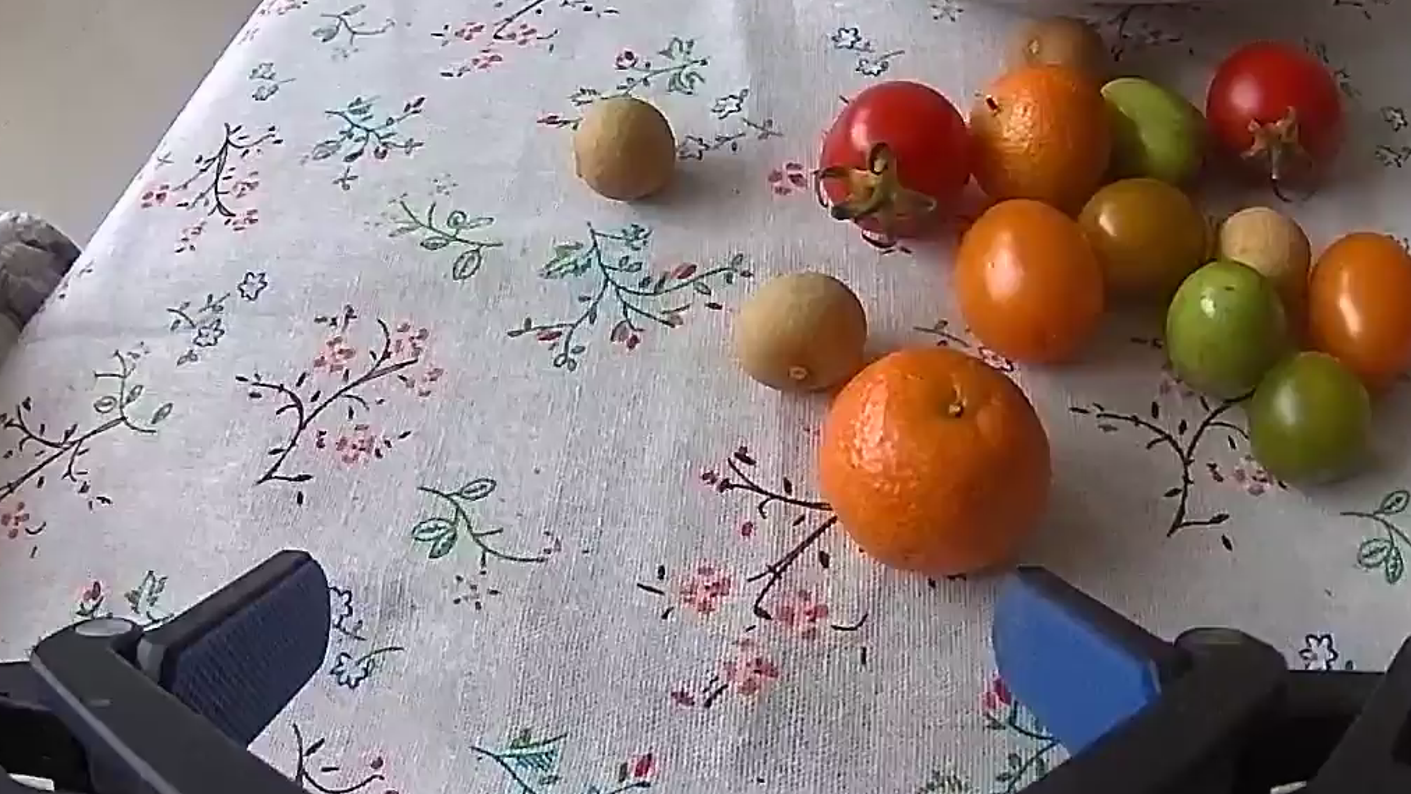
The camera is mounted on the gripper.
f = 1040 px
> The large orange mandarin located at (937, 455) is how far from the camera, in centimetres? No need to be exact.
~17 centimetres.
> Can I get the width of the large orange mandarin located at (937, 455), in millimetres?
~41 millimetres.
